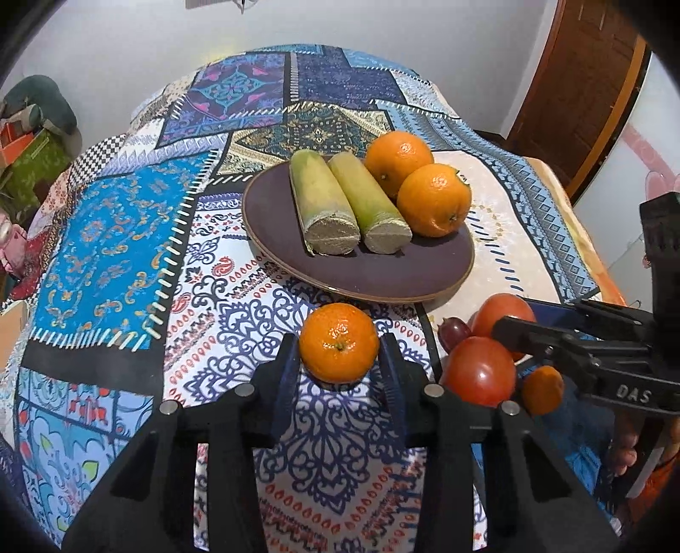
[request] Point x=171, y=136 is how far from the camera? Use centimeters. Digits only.
[reply] 29
[request] Need to know how much deeper point x=226, y=250 is than point x=425, y=412. Use centimeters. Digits only.
[reply] 11
[request] How far is point x=431, y=178 away from point x=144, y=304? Use centimeters. Digits only.
[reply] 23
[request] Give me the depth of point x=144, y=304. Use centimeters. Digits only.
[reply] 14
